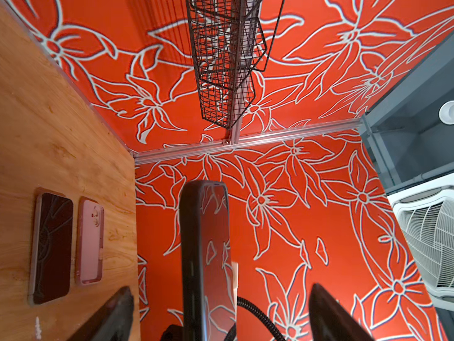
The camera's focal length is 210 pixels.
Cutting the print down the middle and keeping only the left piece, would you still have most of the pink case at [91, 213]? yes
If the robot turns its camera a little to the right, does the phone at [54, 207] move toward the middle of the view? no
